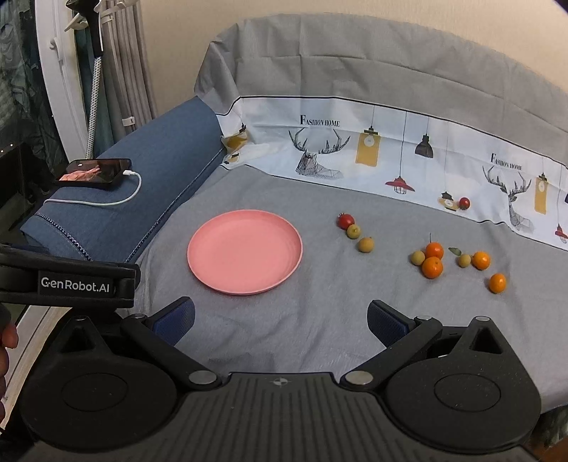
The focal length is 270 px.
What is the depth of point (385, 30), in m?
0.525
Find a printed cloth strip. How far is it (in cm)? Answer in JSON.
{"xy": [391, 149], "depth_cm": 68.3}
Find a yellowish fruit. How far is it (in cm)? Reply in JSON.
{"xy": [353, 231], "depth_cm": 50.0}
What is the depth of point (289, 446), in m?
0.037
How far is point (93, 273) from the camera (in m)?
0.112
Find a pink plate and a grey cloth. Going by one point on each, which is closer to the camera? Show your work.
Pink plate: pixel (245, 252), depth ~ 46.8 cm
Grey cloth: pixel (320, 338), depth ~ 35.2 cm
Depths: 35.2 < 46.8
Closer: grey cloth
